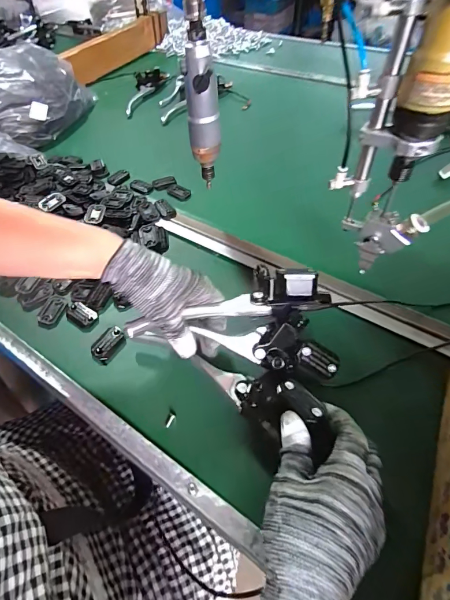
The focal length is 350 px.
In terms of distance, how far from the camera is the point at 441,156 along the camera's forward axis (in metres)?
0.664

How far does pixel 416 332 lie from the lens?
1.453 feet

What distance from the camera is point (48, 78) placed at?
626mm

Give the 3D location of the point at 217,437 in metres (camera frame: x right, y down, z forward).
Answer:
(-0.013, 0.123, 0.358)

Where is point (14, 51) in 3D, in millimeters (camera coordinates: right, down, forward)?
(-459, -540, 617)

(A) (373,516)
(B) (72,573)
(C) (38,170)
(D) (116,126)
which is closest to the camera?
(A) (373,516)

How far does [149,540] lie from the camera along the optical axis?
43.7 centimetres

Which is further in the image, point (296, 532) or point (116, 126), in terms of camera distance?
point (116, 126)

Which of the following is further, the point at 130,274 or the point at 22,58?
the point at 22,58

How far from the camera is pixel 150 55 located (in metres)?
0.933

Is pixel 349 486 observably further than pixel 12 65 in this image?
No

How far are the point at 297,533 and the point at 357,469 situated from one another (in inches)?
2.40

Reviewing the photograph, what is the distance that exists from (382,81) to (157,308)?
0.265 metres

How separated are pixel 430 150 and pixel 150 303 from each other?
0.265 metres

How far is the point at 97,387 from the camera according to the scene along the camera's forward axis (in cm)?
39.0

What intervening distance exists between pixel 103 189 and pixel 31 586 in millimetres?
495

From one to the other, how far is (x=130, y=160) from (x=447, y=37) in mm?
644

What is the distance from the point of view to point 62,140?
2.218 feet

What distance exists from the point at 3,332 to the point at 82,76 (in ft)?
2.465

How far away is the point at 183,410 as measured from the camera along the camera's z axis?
374 millimetres

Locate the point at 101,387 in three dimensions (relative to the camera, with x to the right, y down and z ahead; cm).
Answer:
(-14.1, 9.1, 39.0)

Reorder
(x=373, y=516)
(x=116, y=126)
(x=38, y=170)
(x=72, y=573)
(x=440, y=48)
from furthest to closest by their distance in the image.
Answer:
1. (x=116, y=126)
2. (x=38, y=170)
3. (x=72, y=573)
4. (x=373, y=516)
5. (x=440, y=48)

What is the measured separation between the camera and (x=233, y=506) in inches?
13.20
